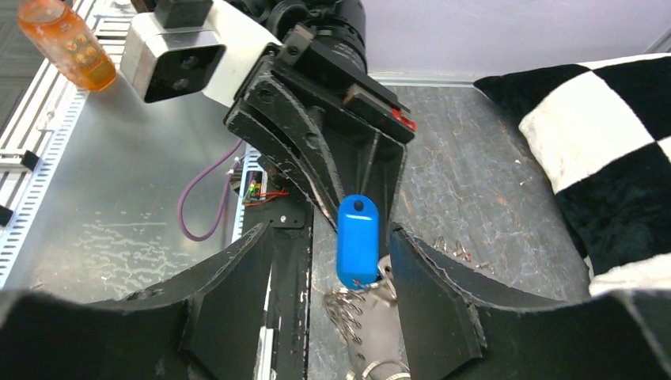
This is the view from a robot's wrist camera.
<question>The blue key tag less wide than 4 cm? Reply YES or NO.</question>
<answer>YES</answer>
